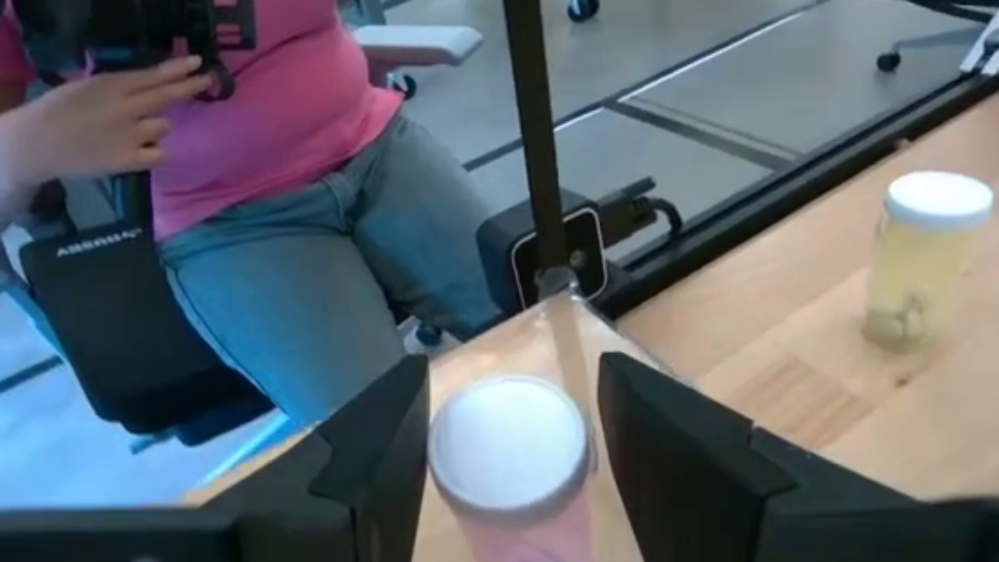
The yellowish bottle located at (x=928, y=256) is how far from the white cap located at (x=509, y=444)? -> 17.4 cm
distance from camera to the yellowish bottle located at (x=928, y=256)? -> 18.9 cm
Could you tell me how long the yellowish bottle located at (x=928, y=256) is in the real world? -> 6.6 cm
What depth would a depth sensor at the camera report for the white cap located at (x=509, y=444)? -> 9.8 cm
